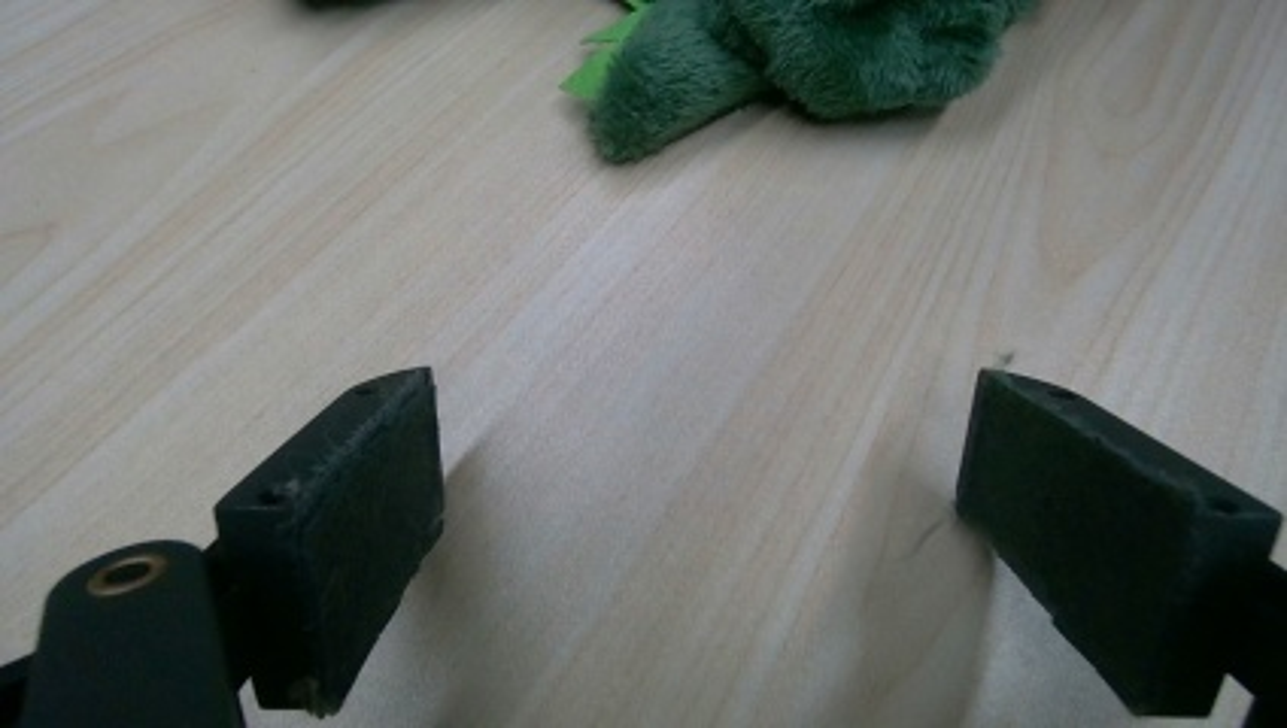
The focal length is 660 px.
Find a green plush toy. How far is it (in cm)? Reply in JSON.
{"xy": [860, 56], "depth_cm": 12.8}
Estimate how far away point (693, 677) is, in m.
0.091
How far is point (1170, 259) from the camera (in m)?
0.125
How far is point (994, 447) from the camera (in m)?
0.083
